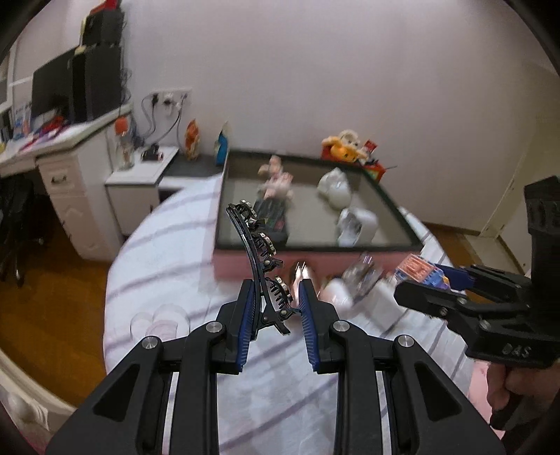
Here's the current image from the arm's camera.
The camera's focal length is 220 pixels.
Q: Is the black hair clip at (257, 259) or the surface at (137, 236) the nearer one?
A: black hair clip at (257, 259)
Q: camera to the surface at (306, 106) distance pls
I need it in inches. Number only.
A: 40.8
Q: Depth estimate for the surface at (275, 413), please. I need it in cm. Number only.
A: 13.6
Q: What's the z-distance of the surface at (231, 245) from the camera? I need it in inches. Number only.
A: 8.1
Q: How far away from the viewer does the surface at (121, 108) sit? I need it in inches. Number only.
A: 30.9
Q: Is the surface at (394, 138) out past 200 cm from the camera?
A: no
